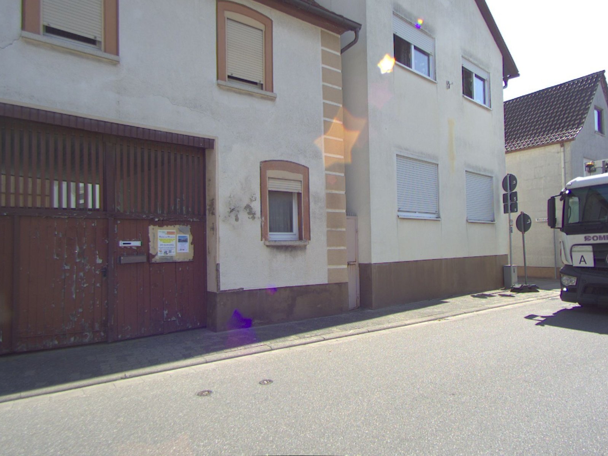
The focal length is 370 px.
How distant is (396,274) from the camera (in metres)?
9.23

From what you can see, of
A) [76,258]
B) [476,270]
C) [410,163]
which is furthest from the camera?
[476,270]

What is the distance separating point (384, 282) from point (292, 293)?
8.63ft

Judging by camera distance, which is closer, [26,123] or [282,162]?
[26,123]

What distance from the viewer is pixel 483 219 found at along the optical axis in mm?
12341

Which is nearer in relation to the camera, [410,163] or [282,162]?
[282,162]

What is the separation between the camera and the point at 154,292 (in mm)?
6176

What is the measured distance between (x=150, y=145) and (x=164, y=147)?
23 centimetres

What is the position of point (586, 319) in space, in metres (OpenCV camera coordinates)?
(5.38, 1.67, 7.16)

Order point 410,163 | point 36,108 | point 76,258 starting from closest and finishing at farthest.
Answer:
point 36,108 → point 76,258 → point 410,163

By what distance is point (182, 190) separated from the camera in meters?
7.40

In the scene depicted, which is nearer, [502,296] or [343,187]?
[343,187]

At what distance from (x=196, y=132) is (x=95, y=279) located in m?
2.78

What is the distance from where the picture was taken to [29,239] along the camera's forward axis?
529cm

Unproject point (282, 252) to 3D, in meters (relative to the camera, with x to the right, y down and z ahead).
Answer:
(-0.43, 0.46, 7.27)

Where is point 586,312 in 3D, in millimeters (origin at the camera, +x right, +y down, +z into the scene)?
(5876, 1696, 7811)

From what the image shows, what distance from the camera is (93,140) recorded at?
578 centimetres

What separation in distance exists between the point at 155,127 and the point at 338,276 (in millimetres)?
4513

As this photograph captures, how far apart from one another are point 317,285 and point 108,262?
3.90 metres

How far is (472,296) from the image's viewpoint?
33.1 feet

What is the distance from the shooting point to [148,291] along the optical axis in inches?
241

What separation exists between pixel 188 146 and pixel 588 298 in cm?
981

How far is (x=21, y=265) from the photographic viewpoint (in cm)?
521
